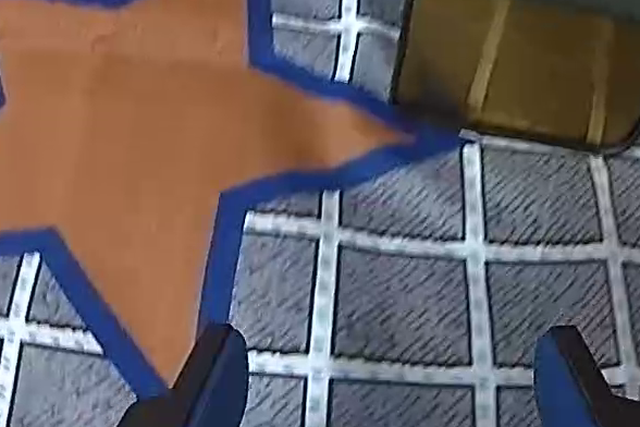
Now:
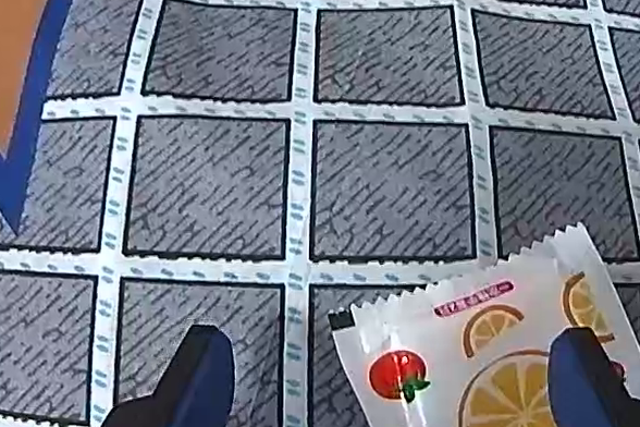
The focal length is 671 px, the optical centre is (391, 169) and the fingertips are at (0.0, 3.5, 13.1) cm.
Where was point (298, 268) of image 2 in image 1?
out of view
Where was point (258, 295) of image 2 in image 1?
out of view
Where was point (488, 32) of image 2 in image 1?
[635, 285]
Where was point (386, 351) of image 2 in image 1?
out of view
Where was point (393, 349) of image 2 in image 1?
out of view
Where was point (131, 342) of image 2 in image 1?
out of view
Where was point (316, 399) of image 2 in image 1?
out of view
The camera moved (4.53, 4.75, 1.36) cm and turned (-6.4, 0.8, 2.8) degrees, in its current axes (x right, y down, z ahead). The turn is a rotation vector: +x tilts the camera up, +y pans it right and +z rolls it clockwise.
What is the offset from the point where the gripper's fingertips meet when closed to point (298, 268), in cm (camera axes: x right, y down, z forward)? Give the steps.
Match in image 1: out of view, so can't triangulate
Depth ~ 14.7 cm
Right of the camera = (x - centre x) * depth / focal length = (298 - 391) * 14.7 / 671 = -2.0 cm
Down from the camera = (y - centre y) * depth / focal length = (268 - 169) * 14.7 / 671 = 2.2 cm
From the fingertips = (right, down, depth) - fingertips = (-2.0, 2.2, 14.7) - (0.0, 3.5, 13.1) = (-2.0, -1.3, 1.6) cm
Would closing now pinch that exact spot? no
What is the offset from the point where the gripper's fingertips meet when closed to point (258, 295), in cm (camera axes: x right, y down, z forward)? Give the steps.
Match in image 1: out of view, so can't triangulate
Depth ~ 14.3 cm
Right of the camera = (x - centre x) * depth / focal length = (258 - 391) * 14.3 / 671 = -2.8 cm
Down from the camera = (y - centre y) * depth / focal length = (295 - 169) * 14.3 / 671 = 2.7 cm
From the fingertips = (right, down, depth) - fingertips = (-2.8, 2.7, 14.3) - (0.0, 3.5, 13.1) = (-2.8, -0.8, 1.2) cm
Would closing now pinch that exact spot? maybe
